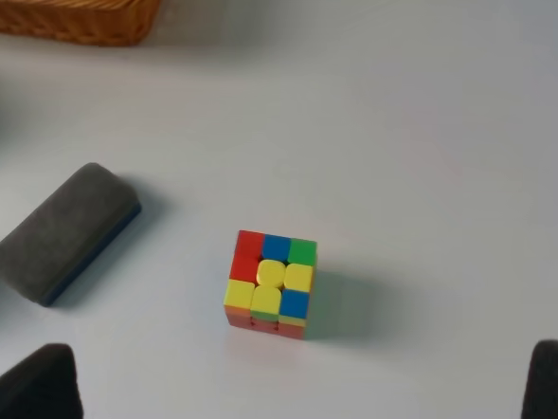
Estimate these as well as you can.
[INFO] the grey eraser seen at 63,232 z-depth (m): 0.428
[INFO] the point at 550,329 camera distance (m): 0.423
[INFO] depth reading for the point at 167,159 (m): 0.488
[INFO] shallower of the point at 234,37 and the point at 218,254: point at 218,254
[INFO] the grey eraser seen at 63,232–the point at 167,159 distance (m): 0.107
